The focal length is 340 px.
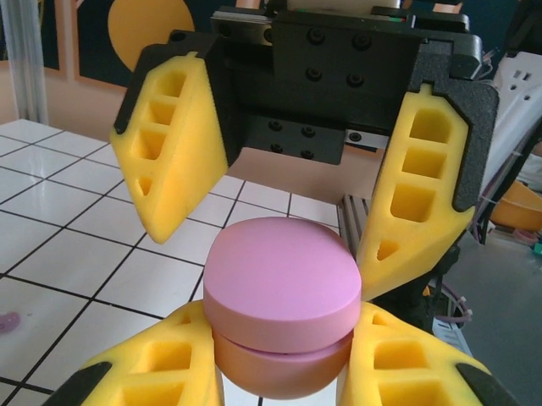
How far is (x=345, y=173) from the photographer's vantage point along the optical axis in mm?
748

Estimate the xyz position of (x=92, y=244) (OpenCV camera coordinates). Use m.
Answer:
(-0.231, 0.052, 0.436)

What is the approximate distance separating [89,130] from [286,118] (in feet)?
2.462

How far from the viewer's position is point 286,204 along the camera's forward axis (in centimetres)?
66.0

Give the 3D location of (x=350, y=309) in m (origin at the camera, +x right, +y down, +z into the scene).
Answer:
(0.017, 0.023, 0.072)

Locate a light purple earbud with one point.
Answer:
(7,322)

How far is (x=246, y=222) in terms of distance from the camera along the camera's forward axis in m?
0.099

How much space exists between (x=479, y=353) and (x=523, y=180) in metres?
0.967

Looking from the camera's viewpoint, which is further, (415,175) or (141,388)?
(415,175)

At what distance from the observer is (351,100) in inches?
5.45

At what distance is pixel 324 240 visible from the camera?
92 mm

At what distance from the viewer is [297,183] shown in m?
0.769

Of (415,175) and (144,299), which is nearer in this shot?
(415,175)

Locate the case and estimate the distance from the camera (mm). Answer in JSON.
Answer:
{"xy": [279, 296], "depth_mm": 71}

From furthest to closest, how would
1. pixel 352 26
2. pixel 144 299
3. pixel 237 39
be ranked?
1. pixel 144 299
2. pixel 237 39
3. pixel 352 26

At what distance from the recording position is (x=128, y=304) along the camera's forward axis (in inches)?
14.53

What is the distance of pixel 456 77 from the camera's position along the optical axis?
0.100 metres

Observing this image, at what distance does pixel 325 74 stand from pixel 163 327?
10.6cm

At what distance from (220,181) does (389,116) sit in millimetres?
557
